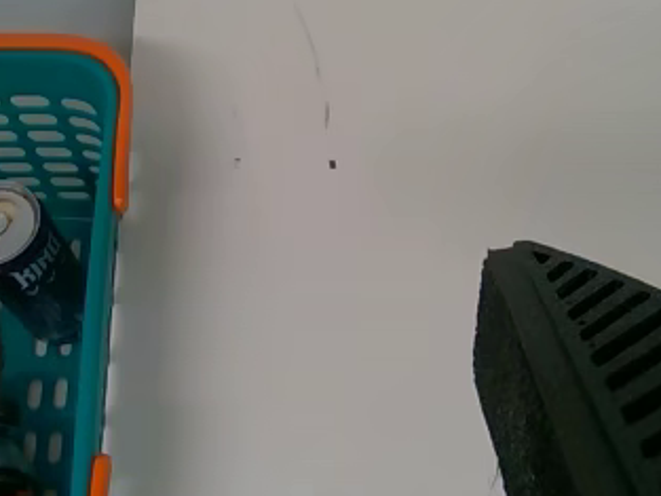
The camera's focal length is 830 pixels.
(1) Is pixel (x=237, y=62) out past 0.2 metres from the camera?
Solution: yes
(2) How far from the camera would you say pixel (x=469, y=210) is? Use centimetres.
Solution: 49.1
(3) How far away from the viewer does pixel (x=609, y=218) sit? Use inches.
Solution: 19.3
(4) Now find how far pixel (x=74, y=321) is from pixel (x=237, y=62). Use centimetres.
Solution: 21.1
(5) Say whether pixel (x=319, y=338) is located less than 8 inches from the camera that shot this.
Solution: no
